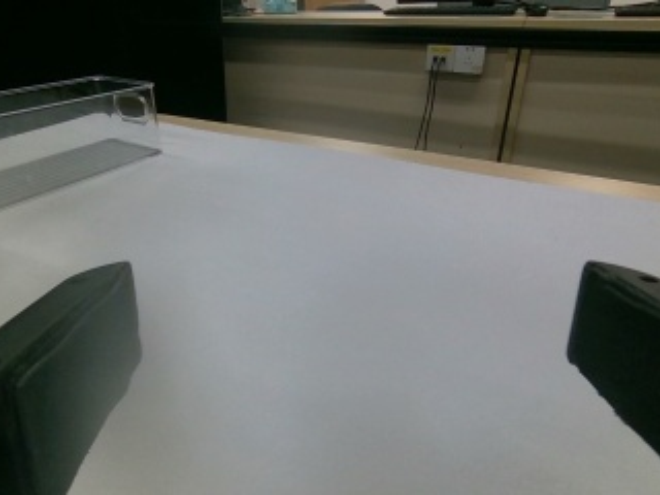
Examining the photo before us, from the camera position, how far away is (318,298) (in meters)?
0.256

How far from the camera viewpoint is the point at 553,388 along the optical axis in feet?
0.648

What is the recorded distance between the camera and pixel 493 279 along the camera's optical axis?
0.271 m

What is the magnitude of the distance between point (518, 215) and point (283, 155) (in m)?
0.242

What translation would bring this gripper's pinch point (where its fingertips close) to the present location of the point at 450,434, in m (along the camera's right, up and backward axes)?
(0.043, -0.067, -0.065)

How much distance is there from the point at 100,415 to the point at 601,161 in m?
1.620

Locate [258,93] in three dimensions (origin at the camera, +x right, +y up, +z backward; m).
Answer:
(-0.278, 0.600, -1.737)

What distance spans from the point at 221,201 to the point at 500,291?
0.229 m

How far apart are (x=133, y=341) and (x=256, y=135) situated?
55.5 cm

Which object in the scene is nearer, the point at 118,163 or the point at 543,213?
the point at 543,213

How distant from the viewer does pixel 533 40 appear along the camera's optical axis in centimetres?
118.8

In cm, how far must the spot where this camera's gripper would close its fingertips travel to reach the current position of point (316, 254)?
18.5

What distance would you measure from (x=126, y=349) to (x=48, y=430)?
0.084 ft

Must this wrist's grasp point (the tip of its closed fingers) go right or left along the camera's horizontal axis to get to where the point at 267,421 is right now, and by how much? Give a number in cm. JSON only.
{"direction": "left", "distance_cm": 3.0}

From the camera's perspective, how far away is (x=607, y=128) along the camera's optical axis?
1.357 metres

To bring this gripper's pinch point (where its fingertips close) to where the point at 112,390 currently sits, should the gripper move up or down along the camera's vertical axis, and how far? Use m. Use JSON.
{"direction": "down", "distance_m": 0.019}

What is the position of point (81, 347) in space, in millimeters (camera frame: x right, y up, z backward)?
(-39, -16, -68)

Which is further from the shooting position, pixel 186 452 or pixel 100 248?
pixel 100 248

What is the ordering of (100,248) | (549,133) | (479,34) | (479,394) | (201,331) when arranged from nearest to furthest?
1. (479,394)
2. (201,331)
3. (100,248)
4. (479,34)
5. (549,133)

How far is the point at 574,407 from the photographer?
0.188 metres

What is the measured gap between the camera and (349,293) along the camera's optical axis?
259 millimetres

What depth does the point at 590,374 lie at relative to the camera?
9.0 centimetres

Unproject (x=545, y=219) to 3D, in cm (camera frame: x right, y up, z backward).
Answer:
(15.9, 2.1, -33.7)

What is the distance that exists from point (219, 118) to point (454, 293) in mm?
1376

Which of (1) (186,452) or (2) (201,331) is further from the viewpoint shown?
(2) (201,331)

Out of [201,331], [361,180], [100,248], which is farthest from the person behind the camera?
[361,180]

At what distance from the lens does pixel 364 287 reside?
0.265 meters
